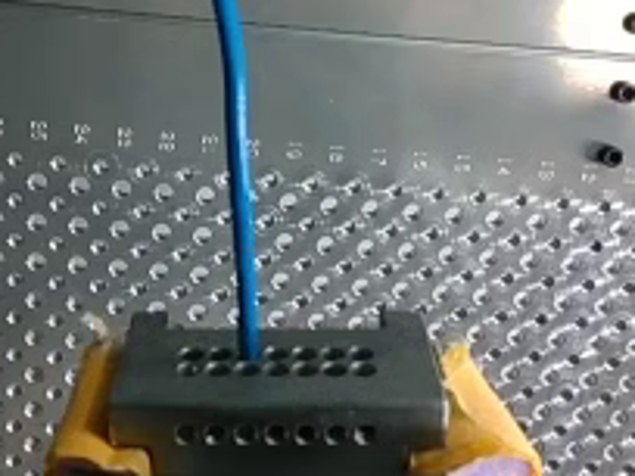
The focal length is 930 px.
Is the spot at (549, 312) less than 20 centimetres out from the lens? Return a boolean.
=> false
how far between the spot at (1, 474) and the spot at (119, 266)
Use centimetres. A rough figure will do. Number only.
=> 13
How far is the spot at (608, 399) from me, looking through this camera, in centimetres? A rough figure will do. Number only.
=> 49
How far back from the lens is the spot at (178, 191), in centimetres? A rough figure will do. Number only.
=> 44
What's the distance between the spot at (608, 399) and the spot at (549, 312), in centimetres? A rough figure will do. Number only.
=> 6
How far is the spot at (178, 191) located from the spot at (110, 178), in centimetres? A rough figure will do. Number only.
=> 3
what depth is the spot at (119, 266) at
Use centimetres. A rough figure will do. Number only.
=> 45
